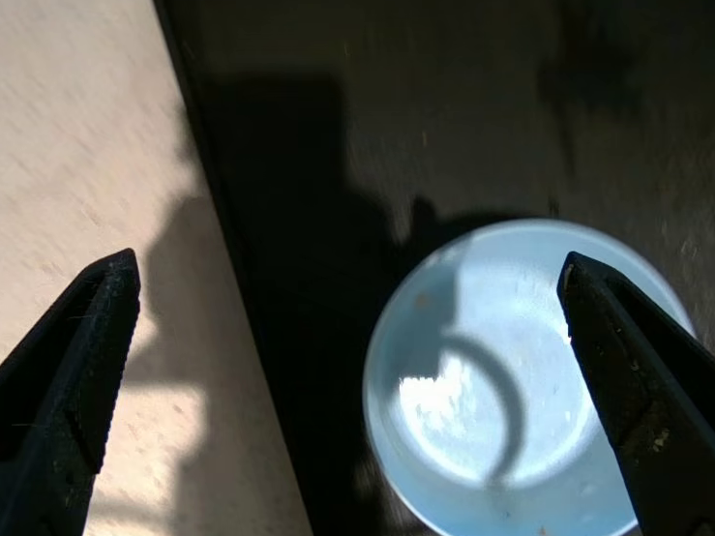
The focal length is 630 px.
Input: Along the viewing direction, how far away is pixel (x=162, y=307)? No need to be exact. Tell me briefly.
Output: Approximately 0.28m.
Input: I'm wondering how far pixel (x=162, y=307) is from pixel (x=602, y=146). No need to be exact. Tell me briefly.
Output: Roughly 0.21m in a straight line.
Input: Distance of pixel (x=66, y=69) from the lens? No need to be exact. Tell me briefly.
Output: About 0.28m.
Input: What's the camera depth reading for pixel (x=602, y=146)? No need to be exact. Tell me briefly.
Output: 0.29m or so.
